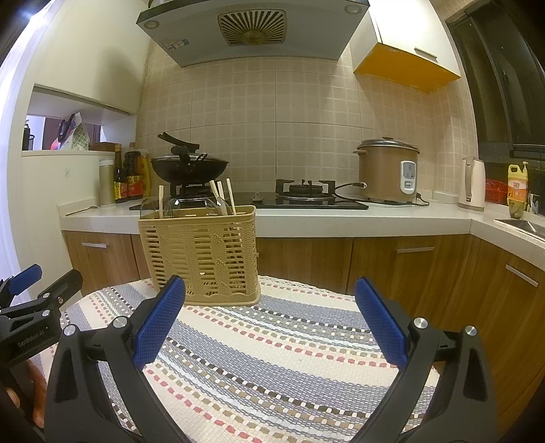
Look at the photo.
Measured from the camera, the brown rice cooker @ x=388, y=172 is 67.9 centimetres away.
Measured from the camera, the kitchen counter @ x=306, y=218 is 45.9 centimetres away.
Measured from the camera, point x=320, y=194 is 74.2 centimetres away.
Measured from the camera, point x=300, y=201 is 64.3 centimetres away.
Measured from the camera, point x=253, y=180 is 104.0 centimetres away.
